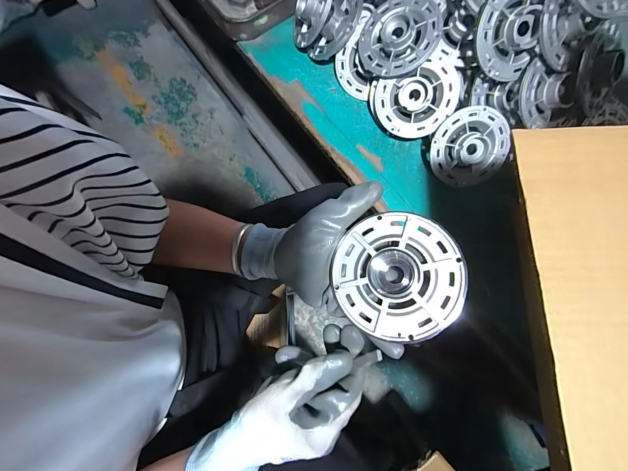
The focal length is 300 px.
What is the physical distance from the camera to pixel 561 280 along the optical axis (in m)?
0.22

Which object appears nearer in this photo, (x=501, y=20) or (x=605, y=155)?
(x=605, y=155)

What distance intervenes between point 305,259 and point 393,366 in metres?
0.92

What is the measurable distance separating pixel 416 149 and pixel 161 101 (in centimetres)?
125.8

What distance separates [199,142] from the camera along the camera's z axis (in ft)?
4.11

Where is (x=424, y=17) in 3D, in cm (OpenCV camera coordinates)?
(15.0, -29.5, 40.9)

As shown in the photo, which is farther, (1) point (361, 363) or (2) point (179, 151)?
(2) point (179, 151)

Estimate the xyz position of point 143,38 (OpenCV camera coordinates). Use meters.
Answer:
(-0.759, -0.880, 1.348)

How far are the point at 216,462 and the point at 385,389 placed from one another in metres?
0.94

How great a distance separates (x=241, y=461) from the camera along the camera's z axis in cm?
23.5

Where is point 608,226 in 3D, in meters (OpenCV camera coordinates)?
(0.218, -0.007, 0.224)

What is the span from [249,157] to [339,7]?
0.84 meters

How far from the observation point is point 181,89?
1297 mm

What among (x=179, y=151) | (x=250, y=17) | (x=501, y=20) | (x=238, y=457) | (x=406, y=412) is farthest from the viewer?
(x=179, y=151)

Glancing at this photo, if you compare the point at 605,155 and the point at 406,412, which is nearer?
the point at 605,155

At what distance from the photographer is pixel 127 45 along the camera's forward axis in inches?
53.09

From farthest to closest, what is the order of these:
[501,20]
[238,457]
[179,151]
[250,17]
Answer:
1. [179,151]
2. [250,17]
3. [501,20]
4. [238,457]

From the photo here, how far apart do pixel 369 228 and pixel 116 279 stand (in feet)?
0.73

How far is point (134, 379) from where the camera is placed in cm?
27.1

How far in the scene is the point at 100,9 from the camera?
4.697ft

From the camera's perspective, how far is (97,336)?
0.23m

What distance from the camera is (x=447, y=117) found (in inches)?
16.56

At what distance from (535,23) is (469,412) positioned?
1229mm
